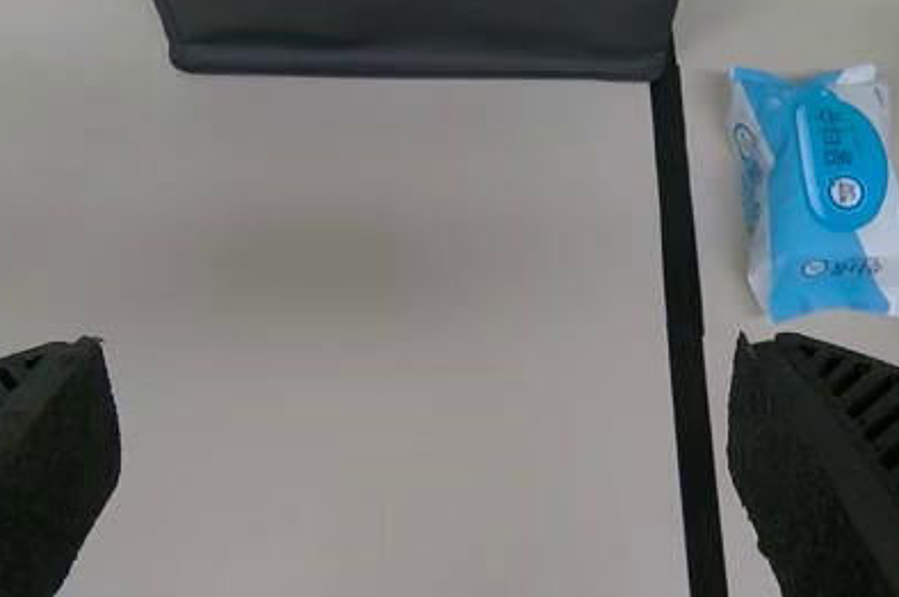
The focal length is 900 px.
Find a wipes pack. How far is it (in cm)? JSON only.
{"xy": [838, 242], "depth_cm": 44.0}
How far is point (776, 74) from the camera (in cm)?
54.6
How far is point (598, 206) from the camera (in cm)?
50.6
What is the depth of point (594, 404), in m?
0.457
